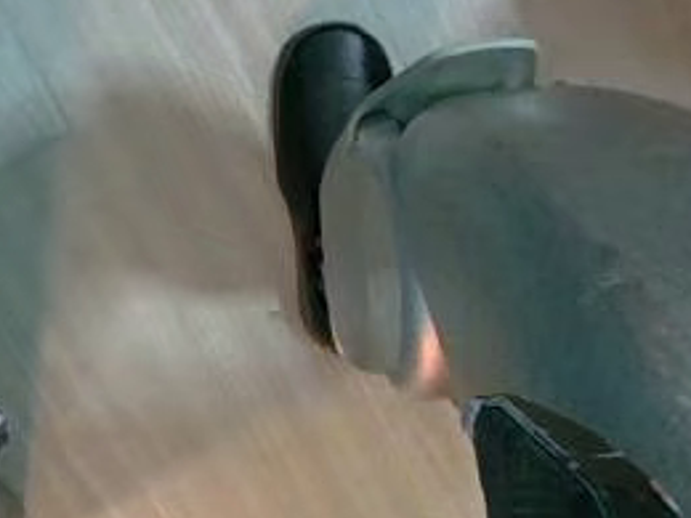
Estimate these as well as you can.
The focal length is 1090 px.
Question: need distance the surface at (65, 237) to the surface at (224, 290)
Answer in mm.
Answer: 101

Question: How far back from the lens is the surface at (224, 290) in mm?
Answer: 652

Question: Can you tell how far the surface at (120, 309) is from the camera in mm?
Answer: 646

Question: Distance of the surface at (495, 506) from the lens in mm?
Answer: 114

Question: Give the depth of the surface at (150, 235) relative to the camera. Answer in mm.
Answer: 637

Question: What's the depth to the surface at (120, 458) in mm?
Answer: 674

